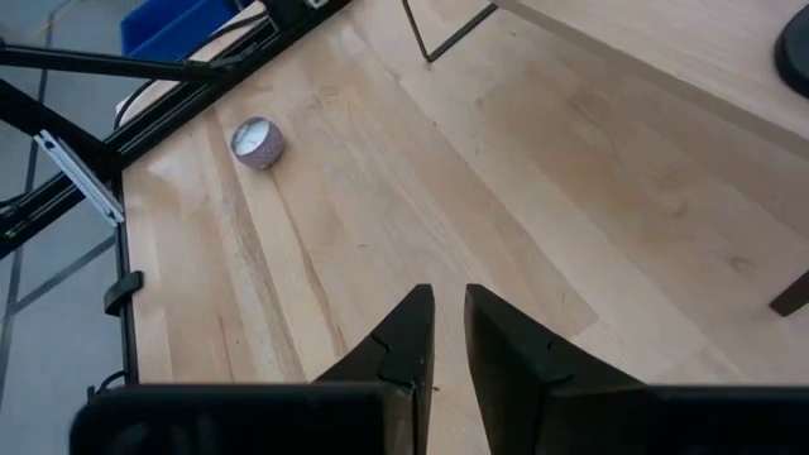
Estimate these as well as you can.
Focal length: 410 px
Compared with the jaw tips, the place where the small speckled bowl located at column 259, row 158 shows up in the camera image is higher.
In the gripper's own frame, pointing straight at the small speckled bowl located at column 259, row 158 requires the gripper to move down.
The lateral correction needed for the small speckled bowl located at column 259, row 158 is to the left.
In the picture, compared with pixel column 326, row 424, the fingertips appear higher.
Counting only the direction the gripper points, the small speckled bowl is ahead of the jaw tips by 39.2 cm.
